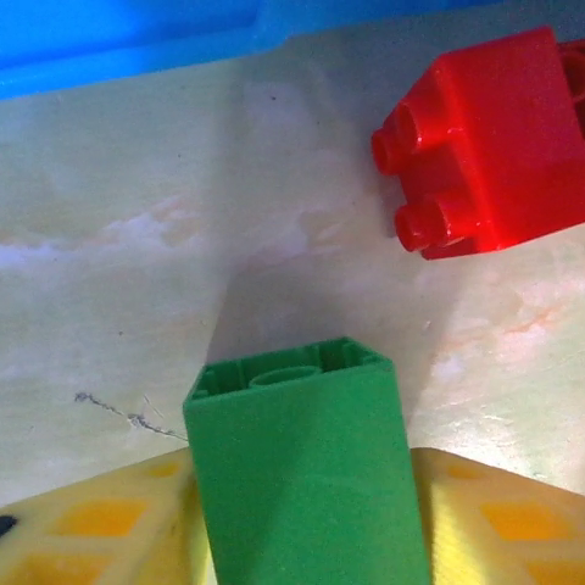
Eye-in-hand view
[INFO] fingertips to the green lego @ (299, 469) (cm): 2.6
